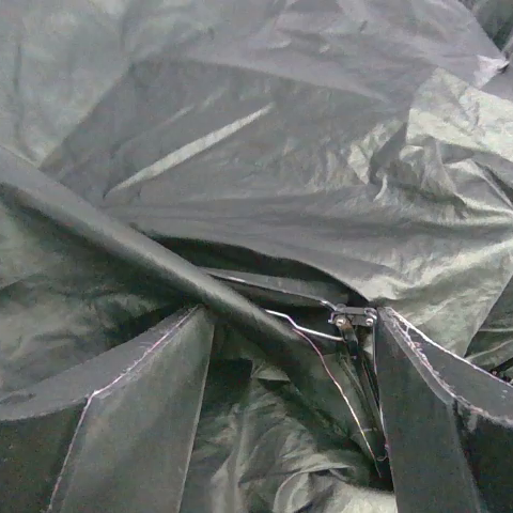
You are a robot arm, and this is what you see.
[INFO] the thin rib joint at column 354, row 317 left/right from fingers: Right by 2.0cm.
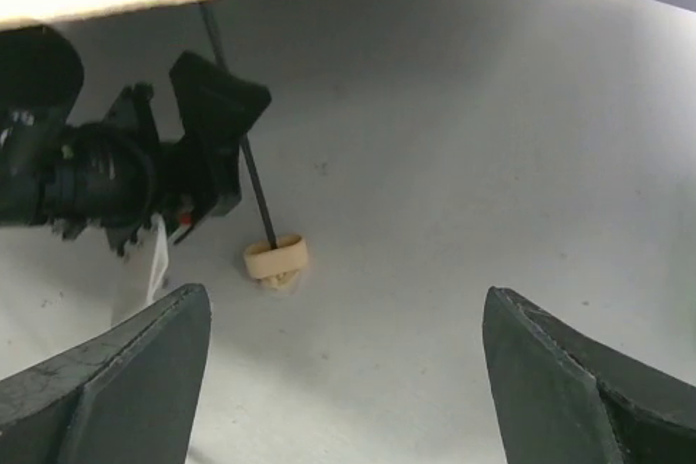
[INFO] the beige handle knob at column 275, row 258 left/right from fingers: Left by 7.0cm.
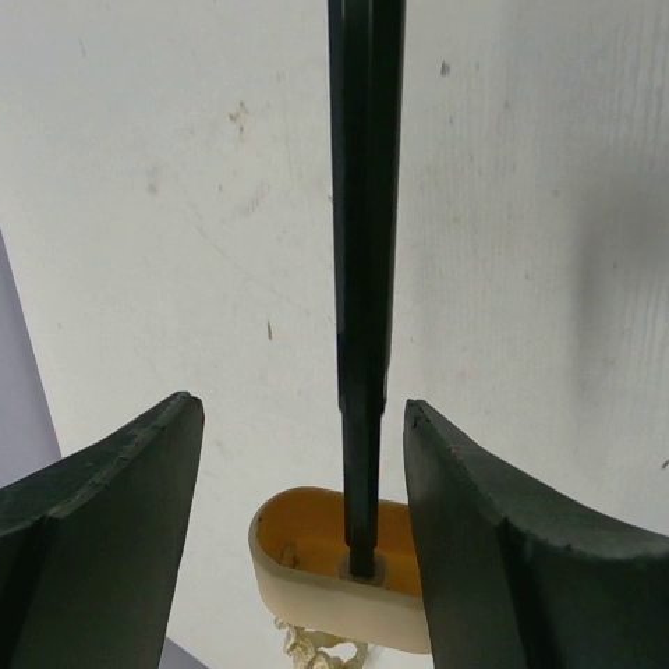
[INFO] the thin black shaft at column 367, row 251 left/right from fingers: Right by 1.4cm.
